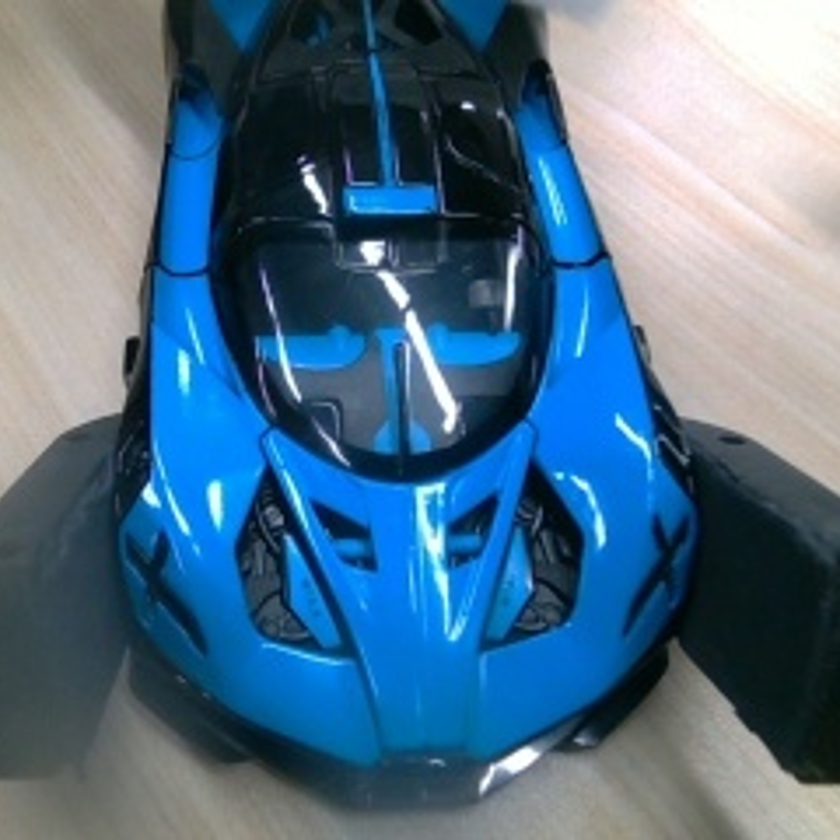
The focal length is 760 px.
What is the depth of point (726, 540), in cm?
7.4
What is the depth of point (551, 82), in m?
0.100
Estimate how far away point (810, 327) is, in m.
0.126
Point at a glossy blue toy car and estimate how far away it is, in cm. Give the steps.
Position in the image: (407, 505)
Edge pixels: (127, 400), (663, 400)
Apparent size = 663 - 127 = 536 px
Actual size ≈ 5.6 cm
Depth = focal length * actual size / apparent size = 760 * 5.6 / 536 = 7.9 cm
